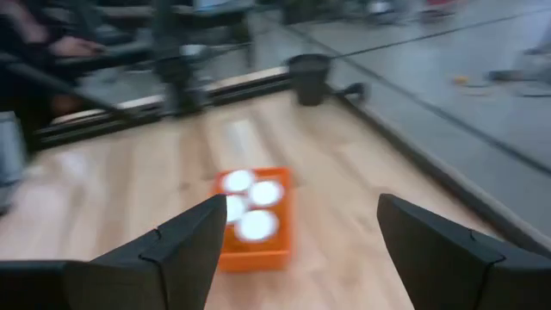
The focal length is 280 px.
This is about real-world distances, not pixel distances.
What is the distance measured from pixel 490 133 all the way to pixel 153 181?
225.1 centimetres

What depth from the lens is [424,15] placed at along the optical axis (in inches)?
151.97

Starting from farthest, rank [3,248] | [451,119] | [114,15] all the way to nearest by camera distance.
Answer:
[451,119] → [3,248] → [114,15]

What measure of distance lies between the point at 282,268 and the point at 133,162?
0.402 metres

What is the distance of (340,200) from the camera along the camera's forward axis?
443 mm

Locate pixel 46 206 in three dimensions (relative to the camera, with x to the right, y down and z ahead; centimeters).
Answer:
(-41.6, 9.0, 50.0)

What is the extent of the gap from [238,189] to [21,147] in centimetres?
61.0

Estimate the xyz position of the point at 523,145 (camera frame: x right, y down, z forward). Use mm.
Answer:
(1611, -68, 1804)

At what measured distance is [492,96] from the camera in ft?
7.676

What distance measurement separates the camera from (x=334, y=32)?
3914 millimetres

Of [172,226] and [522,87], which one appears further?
[522,87]

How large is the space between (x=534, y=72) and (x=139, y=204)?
3.434 m

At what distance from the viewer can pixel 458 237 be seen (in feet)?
0.224

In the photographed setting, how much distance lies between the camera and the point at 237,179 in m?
0.403

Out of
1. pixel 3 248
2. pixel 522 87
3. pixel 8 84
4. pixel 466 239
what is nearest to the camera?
pixel 466 239

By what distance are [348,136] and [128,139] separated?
507mm

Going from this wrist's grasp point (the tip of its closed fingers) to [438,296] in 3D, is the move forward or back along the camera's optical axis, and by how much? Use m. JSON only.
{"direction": "back", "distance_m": 0.037}

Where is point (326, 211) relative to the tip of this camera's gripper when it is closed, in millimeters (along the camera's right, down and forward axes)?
(67, 66, 319)

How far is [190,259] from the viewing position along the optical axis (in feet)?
0.241

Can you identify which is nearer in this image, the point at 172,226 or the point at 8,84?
the point at 172,226

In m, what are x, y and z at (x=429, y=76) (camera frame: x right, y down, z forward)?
(1.513, -0.794, 2.745)

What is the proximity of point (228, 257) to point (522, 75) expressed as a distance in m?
3.304

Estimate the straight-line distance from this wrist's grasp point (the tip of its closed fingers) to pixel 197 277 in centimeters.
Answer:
4.8

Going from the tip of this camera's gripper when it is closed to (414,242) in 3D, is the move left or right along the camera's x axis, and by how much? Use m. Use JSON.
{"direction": "right", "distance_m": 0.030}

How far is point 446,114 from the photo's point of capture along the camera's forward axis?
2.188 m

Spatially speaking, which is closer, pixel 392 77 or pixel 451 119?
pixel 451 119

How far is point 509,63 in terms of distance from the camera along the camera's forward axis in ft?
9.026
